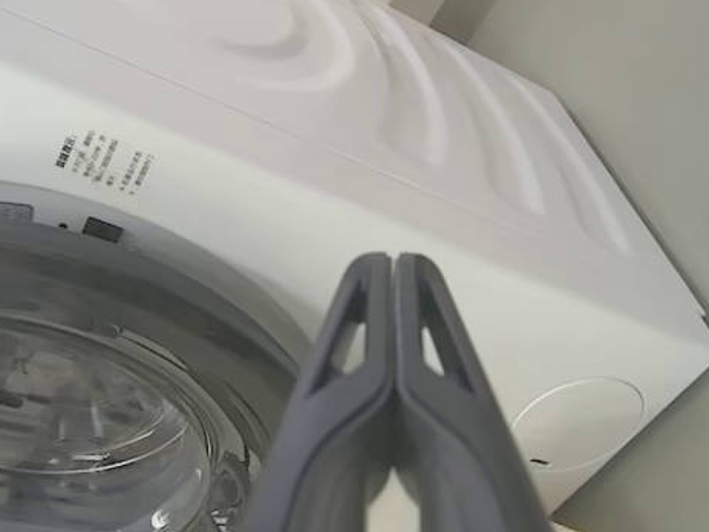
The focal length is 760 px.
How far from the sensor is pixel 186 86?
0.40m

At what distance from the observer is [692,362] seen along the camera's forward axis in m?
0.51

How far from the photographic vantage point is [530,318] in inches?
18.33

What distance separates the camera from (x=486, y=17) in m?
0.97

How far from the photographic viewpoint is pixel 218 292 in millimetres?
420

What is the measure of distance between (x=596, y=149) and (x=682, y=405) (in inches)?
10.23

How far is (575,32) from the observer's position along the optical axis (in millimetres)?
778

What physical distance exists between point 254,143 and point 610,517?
0.40 m

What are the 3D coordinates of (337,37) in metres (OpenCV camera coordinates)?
(-0.012, -0.172, 0.553)

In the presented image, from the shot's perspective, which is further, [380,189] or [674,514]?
[674,514]

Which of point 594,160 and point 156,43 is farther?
point 594,160

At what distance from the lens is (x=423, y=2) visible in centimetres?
97.8

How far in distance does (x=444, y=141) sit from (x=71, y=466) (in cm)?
35.5

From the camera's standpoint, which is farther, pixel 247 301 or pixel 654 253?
pixel 654 253

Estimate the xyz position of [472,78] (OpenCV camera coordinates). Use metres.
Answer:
(0.104, -0.163, 0.642)

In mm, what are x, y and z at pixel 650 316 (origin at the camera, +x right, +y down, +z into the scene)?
(187, 31, 483)

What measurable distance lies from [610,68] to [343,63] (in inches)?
12.69

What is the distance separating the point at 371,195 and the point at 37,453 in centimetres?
32.0

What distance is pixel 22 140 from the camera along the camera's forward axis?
367 millimetres

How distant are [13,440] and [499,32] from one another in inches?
27.95

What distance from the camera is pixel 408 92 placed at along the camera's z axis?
0.55 meters
